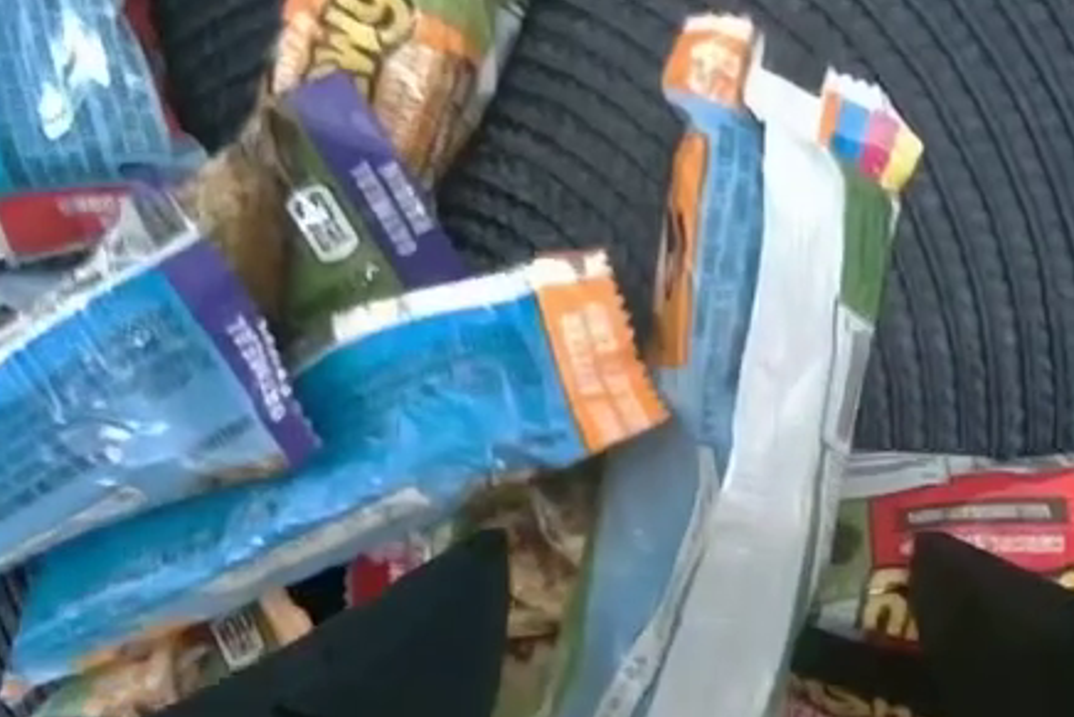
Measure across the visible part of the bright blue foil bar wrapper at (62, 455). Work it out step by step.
Physical span ≈ 3.1 cm
Endpoints: (10, 328), (93, 529)
Span in pixels = sqrt((93 - 10)^2 + (529 - 328)^2) = 217 px
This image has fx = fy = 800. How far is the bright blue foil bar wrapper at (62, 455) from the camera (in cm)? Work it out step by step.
Distance from the camera = focal length * physical span / span in pixels = 800 * 3.1 / 217 = 11.4 cm
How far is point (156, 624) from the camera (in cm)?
13.1
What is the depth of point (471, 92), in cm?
12.7
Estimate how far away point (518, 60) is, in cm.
13.5
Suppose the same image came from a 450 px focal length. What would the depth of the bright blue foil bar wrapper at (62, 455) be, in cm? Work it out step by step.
Distance from the camera = focal length * physical span / span in pixels = 450 * 3.1 / 217 = 6.4 cm
